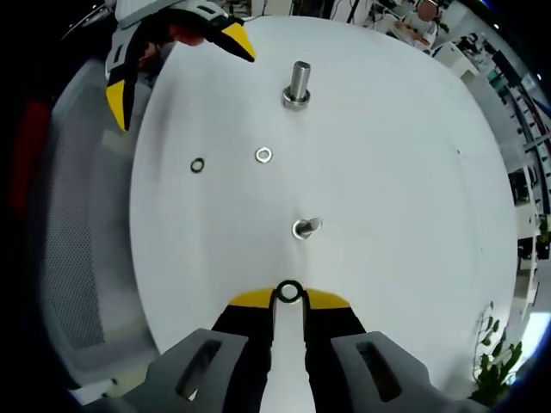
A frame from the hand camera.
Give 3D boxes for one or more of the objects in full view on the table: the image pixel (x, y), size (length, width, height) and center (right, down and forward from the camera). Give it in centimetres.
1. silver metal bolt: [295, 96]; [3.4, 2.9, 6.7]; [2.5, -14.6, 18.7] cm

